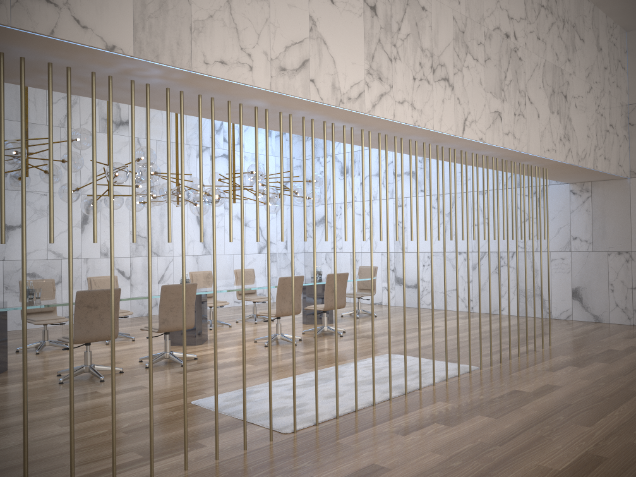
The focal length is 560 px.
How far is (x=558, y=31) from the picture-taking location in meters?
7.43

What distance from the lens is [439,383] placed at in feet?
18.9

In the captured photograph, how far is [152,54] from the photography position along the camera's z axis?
320 cm

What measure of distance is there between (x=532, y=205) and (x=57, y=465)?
6.16 m

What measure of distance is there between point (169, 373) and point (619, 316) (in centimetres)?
761

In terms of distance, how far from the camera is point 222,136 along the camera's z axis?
43.5ft

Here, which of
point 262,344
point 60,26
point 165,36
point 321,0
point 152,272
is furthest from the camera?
point 152,272

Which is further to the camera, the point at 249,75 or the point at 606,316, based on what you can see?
the point at 606,316

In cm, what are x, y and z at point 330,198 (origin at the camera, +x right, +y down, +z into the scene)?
(33, -104, 1444)

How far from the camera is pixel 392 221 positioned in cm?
1305

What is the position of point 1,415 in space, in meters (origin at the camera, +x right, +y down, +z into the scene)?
(-2.75, 1.54, 4.88)

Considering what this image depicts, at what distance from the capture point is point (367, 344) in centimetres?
810

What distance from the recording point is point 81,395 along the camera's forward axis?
18.0ft

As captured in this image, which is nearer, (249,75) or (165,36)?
(165,36)

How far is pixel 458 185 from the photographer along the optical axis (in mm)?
11833

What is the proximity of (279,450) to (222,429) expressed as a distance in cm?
67

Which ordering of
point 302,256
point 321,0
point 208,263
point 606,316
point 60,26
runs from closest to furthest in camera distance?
1. point 60,26
2. point 321,0
3. point 606,316
4. point 208,263
5. point 302,256

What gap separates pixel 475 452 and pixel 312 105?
2.75 m

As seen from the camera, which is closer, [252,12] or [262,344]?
[252,12]

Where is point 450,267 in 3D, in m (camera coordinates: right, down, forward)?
(2.82, 0.62, 11.98)

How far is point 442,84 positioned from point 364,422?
10.5 feet

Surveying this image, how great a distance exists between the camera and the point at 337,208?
46.8 ft

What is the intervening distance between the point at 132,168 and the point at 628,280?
8951 millimetres
